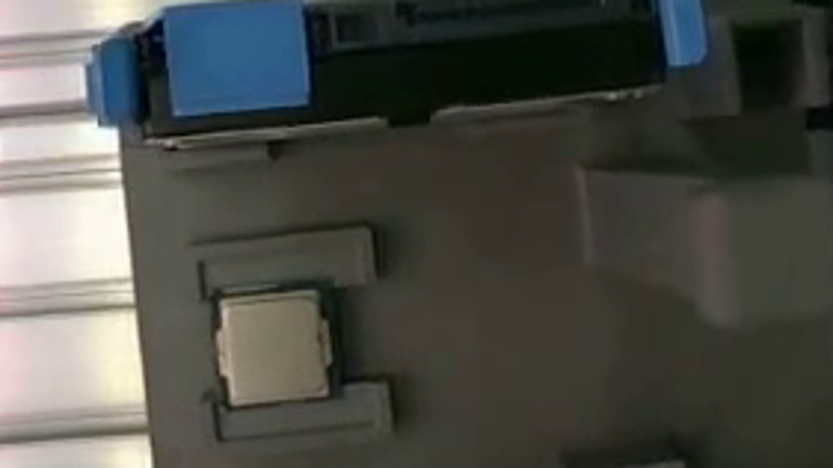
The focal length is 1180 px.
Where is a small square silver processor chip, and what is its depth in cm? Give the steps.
Location: (271, 336)
Edges: (216, 353), (329, 342)
Size in the image = sqrt((329 - 216)**2 + (353 - 342)**2) = 114 px
Actual size ~ 3.4 cm
Distance = focal length * actual size / size in the image = 1180 * 3.4 / 114 = 35.2 cm
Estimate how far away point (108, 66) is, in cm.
21.3
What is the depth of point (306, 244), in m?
0.361
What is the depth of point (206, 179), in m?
0.368
